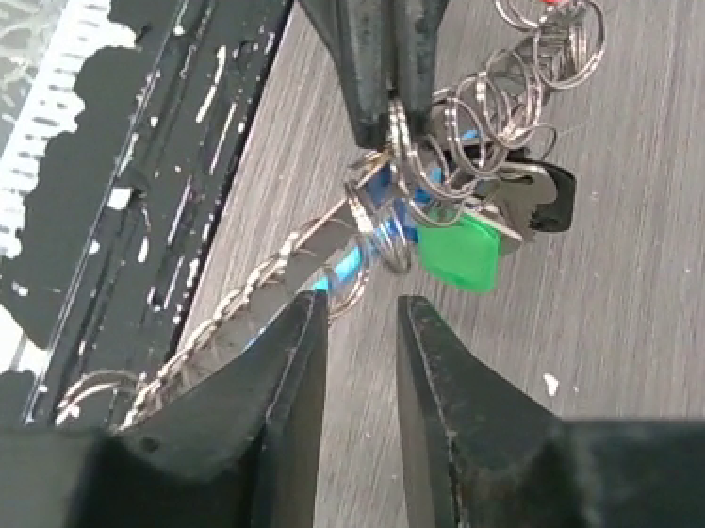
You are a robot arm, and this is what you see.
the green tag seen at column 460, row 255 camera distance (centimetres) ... 18.7
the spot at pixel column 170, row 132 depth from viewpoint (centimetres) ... 41.9
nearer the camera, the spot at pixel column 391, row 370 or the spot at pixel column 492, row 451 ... spot at pixel column 492, row 451
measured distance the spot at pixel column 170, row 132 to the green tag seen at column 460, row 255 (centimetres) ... 27.6
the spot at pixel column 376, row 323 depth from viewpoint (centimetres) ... 39.0
